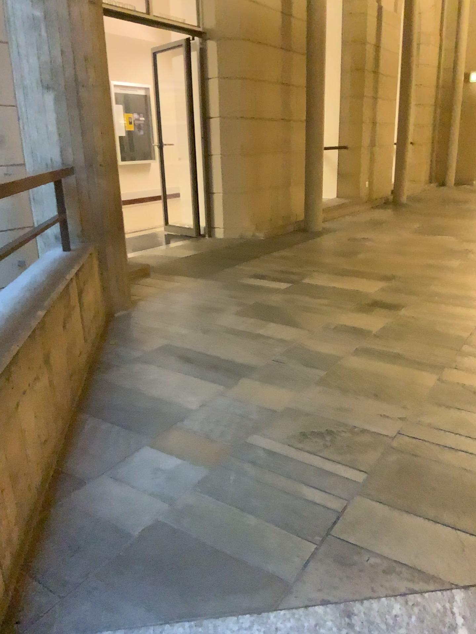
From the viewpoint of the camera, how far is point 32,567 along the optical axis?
4.54 ft

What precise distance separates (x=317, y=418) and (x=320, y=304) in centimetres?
152

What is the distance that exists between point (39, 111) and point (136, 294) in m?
1.39

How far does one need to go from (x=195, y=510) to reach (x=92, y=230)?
2011 millimetres

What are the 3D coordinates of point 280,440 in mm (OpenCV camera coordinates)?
(159, 482, 1938)

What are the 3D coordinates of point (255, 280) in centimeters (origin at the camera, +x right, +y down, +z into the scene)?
(15, -24, 416)

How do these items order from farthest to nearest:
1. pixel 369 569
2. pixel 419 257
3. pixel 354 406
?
pixel 419 257 > pixel 354 406 > pixel 369 569

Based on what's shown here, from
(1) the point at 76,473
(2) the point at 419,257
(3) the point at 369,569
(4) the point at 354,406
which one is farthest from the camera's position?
(2) the point at 419,257

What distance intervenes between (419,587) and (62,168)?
2608mm

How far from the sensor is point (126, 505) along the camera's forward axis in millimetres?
1607

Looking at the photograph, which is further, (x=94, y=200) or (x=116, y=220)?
(x=116, y=220)

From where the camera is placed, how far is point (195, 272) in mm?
4395

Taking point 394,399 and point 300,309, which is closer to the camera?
point 394,399

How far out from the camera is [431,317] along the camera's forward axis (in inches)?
126

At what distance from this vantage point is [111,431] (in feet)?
6.65

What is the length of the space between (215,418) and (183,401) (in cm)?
21

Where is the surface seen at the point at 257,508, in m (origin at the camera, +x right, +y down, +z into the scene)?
(0.06, 0.59, 1.58)

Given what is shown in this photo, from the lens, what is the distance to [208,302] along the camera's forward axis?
142 inches

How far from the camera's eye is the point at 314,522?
1514mm

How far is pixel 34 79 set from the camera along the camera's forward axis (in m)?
2.85

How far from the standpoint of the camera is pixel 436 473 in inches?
67.3

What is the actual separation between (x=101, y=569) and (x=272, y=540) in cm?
46
